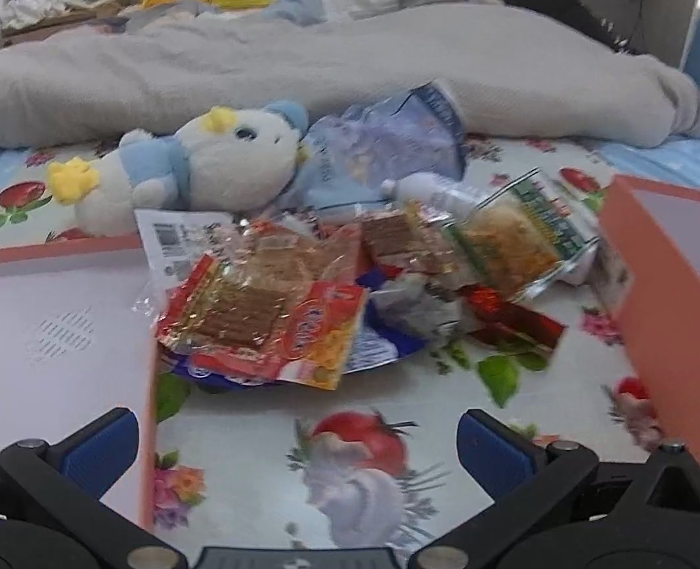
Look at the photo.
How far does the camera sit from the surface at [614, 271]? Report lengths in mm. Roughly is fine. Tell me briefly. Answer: Looks like 430 mm.
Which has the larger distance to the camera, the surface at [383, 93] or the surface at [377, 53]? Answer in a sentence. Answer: The surface at [377, 53] is further away.
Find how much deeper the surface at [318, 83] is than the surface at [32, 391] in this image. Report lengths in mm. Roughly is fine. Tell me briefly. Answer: 328 mm farther.
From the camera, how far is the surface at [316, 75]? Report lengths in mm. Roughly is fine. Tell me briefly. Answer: Close to 650 mm.
